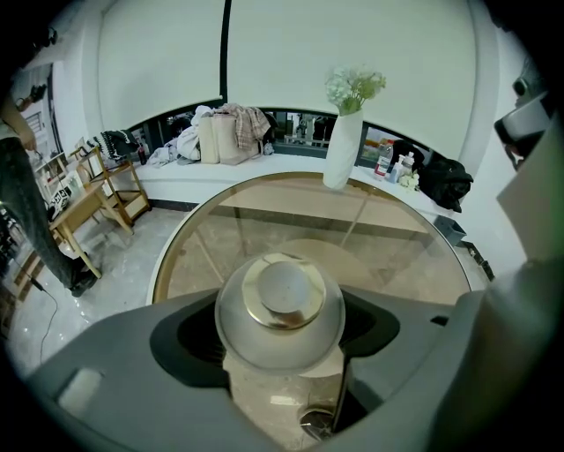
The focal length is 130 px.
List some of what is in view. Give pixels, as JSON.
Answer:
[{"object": "gold lid", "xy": [279, 305]}]

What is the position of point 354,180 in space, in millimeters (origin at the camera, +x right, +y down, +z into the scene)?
(248, -145, 403)

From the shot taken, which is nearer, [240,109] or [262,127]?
[240,109]

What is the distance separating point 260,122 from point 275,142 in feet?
0.783

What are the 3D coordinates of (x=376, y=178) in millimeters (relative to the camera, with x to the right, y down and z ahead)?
(537, -252, 631)

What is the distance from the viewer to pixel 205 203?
249 millimetres

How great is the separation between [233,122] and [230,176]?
284 millimetres

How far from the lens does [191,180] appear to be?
0.751m

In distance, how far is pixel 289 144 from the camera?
844mm

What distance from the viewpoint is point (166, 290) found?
0.451 ft

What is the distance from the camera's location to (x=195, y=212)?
0.744 ft

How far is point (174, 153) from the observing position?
752mm

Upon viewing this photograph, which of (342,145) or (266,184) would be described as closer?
(342,145)

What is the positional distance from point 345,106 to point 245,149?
1.759 feet

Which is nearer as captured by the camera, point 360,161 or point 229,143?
point 229,143

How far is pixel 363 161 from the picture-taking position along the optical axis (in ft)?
2.617

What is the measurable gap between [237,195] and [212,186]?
0.575 m

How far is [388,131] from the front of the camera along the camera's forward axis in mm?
592
